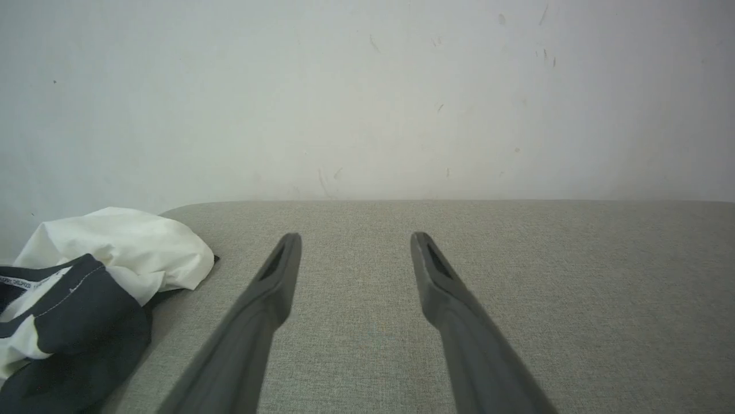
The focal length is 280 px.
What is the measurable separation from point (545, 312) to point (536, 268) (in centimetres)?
6.1

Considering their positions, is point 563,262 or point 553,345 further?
point 563,262

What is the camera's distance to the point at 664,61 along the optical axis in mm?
445

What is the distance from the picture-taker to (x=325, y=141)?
0.566m

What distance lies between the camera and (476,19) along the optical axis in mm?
439

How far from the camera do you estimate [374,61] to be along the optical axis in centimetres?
48.3

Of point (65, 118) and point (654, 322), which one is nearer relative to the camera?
point (654, 322)

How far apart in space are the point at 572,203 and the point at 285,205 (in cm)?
46.3

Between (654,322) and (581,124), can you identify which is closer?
(654,322)

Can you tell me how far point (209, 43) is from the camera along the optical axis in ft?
1.593

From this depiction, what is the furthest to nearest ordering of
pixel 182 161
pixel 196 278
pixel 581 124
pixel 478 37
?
pixel 182 161, pixel 581 124, pixel 478 37, pixel 196 278

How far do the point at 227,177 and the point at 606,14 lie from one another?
75.1 cm

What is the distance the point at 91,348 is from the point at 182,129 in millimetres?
473

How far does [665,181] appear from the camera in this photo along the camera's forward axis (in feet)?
1.837

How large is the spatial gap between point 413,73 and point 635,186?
20.46 inches

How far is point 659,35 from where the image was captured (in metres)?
0.426

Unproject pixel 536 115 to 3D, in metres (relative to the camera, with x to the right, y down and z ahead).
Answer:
(0.310, -0.154, 0.510)

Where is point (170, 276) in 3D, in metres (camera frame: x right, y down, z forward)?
(-0.200, 0.078, 0.287)

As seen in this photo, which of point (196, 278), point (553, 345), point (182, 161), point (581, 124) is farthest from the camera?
point (182, 161)

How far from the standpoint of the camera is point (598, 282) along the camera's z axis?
280 mm

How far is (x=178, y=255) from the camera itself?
29.6cm

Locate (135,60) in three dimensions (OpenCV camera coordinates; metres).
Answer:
(-0.425, -0.259, 0.507)

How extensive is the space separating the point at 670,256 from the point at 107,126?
3.153 ft
